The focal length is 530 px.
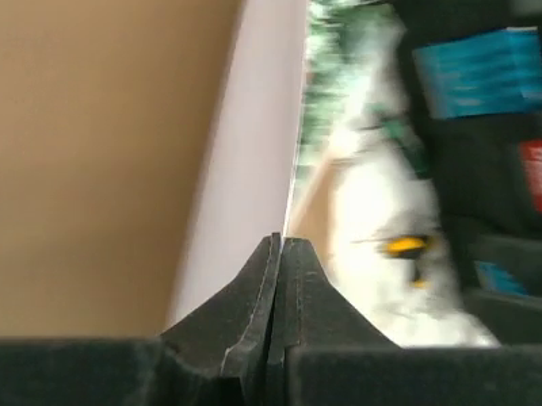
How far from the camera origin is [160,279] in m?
0.358

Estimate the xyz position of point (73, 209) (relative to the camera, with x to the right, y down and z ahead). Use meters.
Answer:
(-0.115, 0.003, 0.320)

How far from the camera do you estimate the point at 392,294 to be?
530 mm

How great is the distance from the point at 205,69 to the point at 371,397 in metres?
0.359

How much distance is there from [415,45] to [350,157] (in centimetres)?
11.5

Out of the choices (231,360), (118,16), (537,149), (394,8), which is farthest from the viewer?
(394,8)

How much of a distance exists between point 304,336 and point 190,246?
0.295 meters

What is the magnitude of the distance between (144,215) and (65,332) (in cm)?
8.2

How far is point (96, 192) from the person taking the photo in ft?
1.077

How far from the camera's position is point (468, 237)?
1.774 ft

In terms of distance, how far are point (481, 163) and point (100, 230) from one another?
33.0 centimetres

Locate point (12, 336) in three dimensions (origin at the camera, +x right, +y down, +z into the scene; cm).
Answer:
(-14.1, 7.3, 30.2)

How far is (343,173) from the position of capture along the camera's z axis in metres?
0.474

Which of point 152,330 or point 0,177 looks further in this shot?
point 152,330

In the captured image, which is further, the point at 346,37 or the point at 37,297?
the point at 346,37

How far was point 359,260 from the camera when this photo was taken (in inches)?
19.45

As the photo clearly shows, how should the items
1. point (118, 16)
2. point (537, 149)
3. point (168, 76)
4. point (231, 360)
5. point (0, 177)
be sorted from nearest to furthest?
point (231, 360)
point (0, 177)
point (118, 16)
point (168, 76)
point (537, 149)

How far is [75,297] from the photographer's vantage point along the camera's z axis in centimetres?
32.3

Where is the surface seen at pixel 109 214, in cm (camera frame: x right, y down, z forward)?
(-9.9, 0.7, 33.4)

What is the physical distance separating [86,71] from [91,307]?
0.466ft

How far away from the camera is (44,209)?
30.9 cm

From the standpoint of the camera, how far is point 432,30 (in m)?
0.430

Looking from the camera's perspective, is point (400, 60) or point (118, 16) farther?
point (400, 60)
